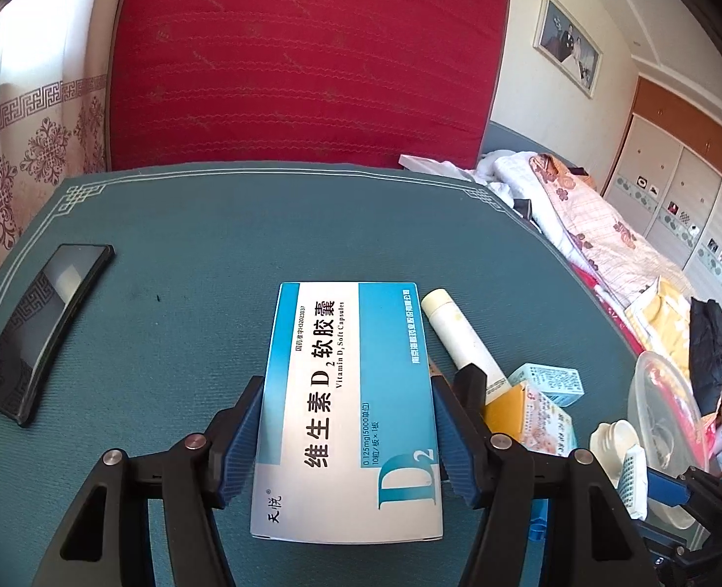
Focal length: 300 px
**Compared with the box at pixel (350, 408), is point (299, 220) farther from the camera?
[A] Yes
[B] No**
A

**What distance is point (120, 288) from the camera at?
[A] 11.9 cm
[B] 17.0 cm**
B

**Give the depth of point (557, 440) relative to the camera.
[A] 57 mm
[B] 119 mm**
B

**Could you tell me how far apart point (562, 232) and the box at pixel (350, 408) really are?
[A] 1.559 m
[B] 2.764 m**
A

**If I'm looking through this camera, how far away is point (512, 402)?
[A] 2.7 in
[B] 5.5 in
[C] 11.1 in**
B

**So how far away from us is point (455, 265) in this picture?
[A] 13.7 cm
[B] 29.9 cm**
B

